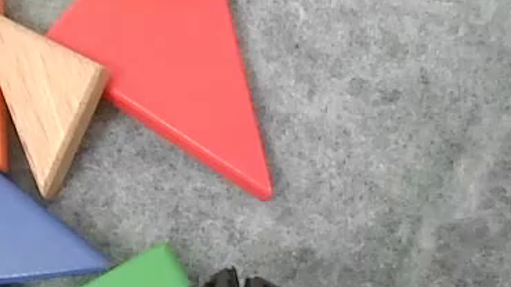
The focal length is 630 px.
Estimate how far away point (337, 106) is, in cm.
16.3
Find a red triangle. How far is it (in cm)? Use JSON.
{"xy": [173, 51], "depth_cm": 15.9}
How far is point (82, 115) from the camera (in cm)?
14.8
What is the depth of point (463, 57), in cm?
17.1
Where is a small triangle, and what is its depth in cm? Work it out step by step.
Position in the image: (49, 93)
Edge pixels: (7, 104), (104, 68)
Size in pixels = √((104 - 7)² + (104 - 68)²) = 103 px
Physical size ≈ 2.4 cm
Depth = focal length × physical size / size in pixels = 630 × 2.4 / 103 = 14.7 cm
